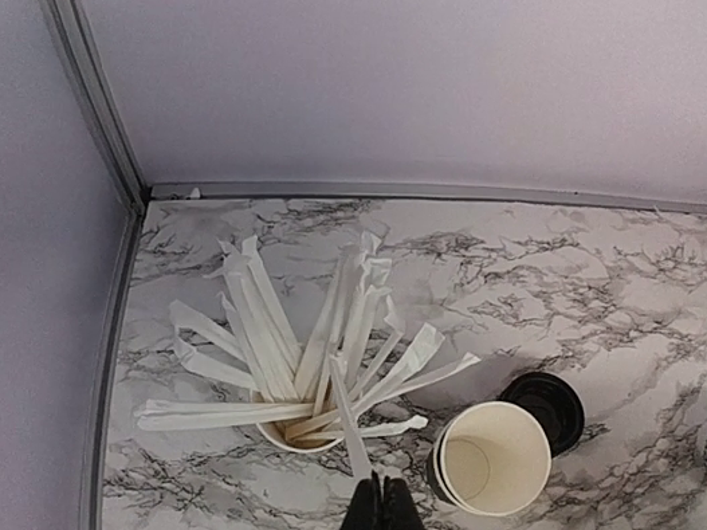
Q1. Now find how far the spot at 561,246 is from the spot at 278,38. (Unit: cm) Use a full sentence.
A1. The distance of the spot at 278,38 from the spot at 561,246 is about 43.5 centimetres.

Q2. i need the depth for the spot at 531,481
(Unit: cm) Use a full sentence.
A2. Seen from the camera, the spot at 531,481 lies at a depth of 30.7 centimetres.

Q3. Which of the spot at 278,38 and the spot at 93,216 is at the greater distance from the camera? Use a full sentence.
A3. Between the spot at 278,38 and the spot at 93,216, the more distant from the lens is the spot at 93,216.

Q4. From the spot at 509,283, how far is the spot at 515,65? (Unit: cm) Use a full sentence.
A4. The Euclidean distance from the spot at 509,283 to the spot at 515,65 measures 25.7 centimetres.

